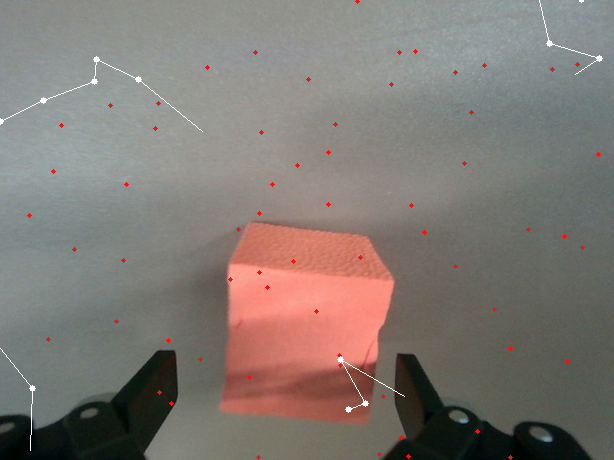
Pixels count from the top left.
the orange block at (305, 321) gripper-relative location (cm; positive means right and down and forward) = (+1, -3, -3)
